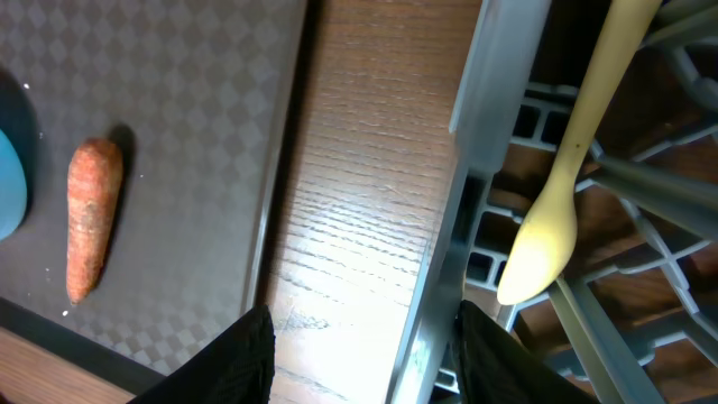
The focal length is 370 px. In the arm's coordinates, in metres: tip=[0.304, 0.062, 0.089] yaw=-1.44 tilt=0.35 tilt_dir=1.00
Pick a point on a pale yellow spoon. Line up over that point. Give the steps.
Pale yellow spoon: pixel (544, 242)
Going straight down, the gripper lands at: (408, 230)
Gap right in the picture: about 0.058 m
Gap up in the picture: about 0.010 m, after correcting for the viewing angle (in raw pixels, the point is below the landing spot)
Picture right, in the arm's axes = (cos(yaw), sin(yaw)) = (cos(-1.44), sin(-1.44)) = (0.130, -0.991)
Picture up, in the arm's axes = (-sin(yaw), cos(yaw)) = (0.991, 0.130)
Move = gap right * picture right + gap up * picture up = 0.058 * (0.130, -0.991) + 0.010 * (0.991, 0.130) = (0.017, -0.056) m
New position = tip + move = (0.304, 0.062) + (0.017, -0.056) = (0.321, 0.006) m
Length of the move = sqrt(0.017^2 + (-0.056)^2) = 0.059 m
Lined up before moving (within 0.02 m)? 0.059 >= 0.02, so no
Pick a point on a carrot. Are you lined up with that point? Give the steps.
Carrot: pixel (95, 164)
Going straight down, the gripper lands at: (408, 230)
Gap right in the picture: about -0.177 m
Gap up in the picture: about 0.030 m
Picture right, in the arm's axes = (cos(yaw), sin(yaw)) = (cos(-1.44), sin(-1.44)) = (0.130, -0.991)
Picture up, in the arm's axes = (-sin(yaw), cos(yaw)) = (0.991, 0.130)
Move = gap right * picture right + gap up * picture up = -0.177 * (0.130, -0.991) + 0.030 * (0.991, 0.130) = (0.007, 0.179) m
New position = tip + move = (0.304, 0.062) + (0.007, 0.179) = (0.311, 0.241) m
Length of the move = sqrt(0.007^2 + 0.179^2) = 0.179 m
Lined up (within 0.02 m)? 0.179 >= 0.02, so no
